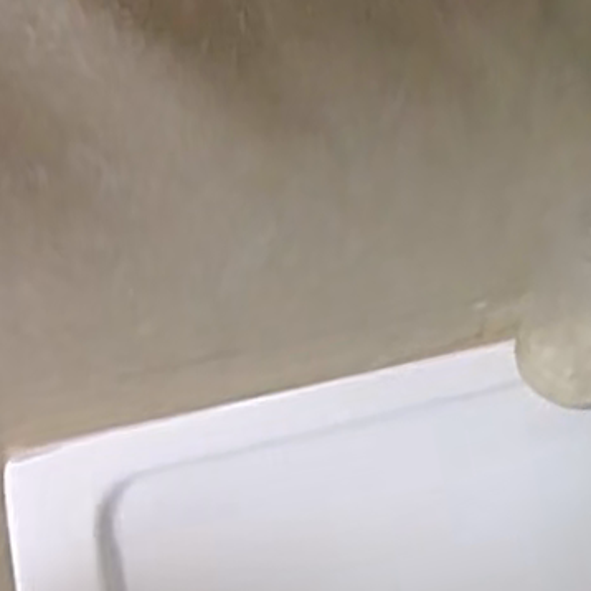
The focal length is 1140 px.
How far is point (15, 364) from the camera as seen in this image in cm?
68.6

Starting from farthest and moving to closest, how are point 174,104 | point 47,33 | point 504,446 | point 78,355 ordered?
point 504,446, point 78,355, point 174,104, point 47,33

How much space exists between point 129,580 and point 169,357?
0.458 feet

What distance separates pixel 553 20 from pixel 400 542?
0.346 m

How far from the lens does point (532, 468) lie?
766 millimetres

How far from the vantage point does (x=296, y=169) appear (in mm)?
648

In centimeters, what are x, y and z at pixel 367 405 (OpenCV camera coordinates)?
(4.8, 7.3, 77.8)

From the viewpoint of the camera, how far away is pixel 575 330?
2.575 feet

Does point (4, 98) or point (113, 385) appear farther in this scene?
point (113, 385)

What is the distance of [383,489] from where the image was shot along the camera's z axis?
760mm

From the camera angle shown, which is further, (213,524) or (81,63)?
(213,524)

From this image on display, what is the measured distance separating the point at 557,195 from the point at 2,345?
1.148 ft

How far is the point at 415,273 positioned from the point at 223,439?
0.167 metres

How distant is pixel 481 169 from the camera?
26.86 inches

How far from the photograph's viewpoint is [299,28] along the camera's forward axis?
571 millimetres

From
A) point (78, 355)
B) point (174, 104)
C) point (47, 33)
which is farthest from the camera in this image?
point (78, 355)

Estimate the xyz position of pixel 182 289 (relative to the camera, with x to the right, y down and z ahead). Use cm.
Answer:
(-6.9, -0.4, 69.7)

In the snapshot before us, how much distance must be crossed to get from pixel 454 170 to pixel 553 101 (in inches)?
2.76

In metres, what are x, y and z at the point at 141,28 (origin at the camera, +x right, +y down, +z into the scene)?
(-0.074, -0.128, 0.535)

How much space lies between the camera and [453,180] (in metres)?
0.686

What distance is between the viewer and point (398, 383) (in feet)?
2.577

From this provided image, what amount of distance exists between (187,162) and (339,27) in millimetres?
110

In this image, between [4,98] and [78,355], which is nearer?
[4,98]
